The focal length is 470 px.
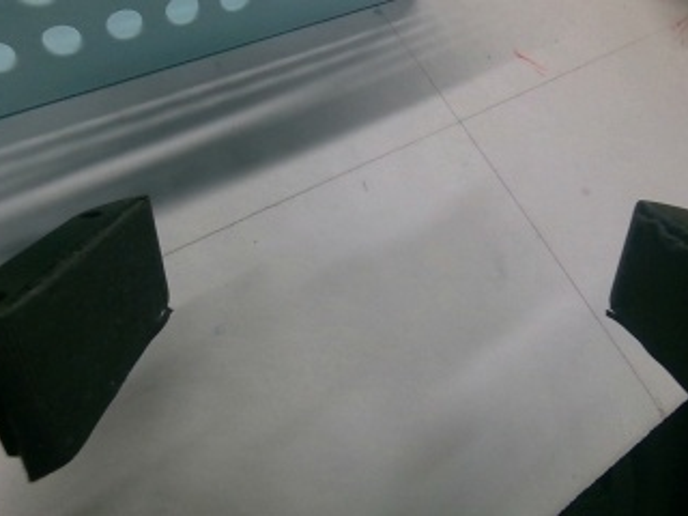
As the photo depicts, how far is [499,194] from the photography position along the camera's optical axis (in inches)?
5.81

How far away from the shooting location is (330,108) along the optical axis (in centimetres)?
14.7

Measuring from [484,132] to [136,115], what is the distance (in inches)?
4.28

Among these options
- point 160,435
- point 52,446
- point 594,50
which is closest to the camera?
point 52,446

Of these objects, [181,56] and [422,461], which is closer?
[422,461]

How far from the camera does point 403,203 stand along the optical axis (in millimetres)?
141

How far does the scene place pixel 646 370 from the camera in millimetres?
135

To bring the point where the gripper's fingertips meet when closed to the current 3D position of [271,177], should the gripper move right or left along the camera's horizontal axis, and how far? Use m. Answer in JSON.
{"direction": "left", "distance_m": 0.029}

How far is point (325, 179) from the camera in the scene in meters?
0.139

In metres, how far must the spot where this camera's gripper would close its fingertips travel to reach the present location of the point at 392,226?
0.031

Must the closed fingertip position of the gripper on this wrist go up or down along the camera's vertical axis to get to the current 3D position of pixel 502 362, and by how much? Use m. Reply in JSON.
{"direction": "down", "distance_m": 0.034}

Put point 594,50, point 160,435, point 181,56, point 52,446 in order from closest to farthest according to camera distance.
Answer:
point 52,446
point 160,435
point 181,56
point 594,50

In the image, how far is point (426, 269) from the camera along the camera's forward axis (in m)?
0.134

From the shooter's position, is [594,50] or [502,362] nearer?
[502,362]

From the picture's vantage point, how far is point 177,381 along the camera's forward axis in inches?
4.48

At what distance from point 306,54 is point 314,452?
0.121m

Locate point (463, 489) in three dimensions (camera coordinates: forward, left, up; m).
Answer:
(0.116, -0.030, -0.058)

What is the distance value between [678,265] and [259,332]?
0.299ft

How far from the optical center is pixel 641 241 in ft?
0.261

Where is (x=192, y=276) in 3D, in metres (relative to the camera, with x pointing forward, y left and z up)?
(0.123, 0.040, -0.005)

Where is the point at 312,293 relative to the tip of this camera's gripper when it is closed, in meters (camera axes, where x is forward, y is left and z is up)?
(0.019, 0.016, -0.014)

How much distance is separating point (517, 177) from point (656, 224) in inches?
3.07

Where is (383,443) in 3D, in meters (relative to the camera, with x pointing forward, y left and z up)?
(0.117, -0.010, -0.047)

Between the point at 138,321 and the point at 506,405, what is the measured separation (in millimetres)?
95

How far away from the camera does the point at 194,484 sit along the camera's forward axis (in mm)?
107

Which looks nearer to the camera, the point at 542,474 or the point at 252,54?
the point at 542,474

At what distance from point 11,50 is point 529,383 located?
15.4 centimetres
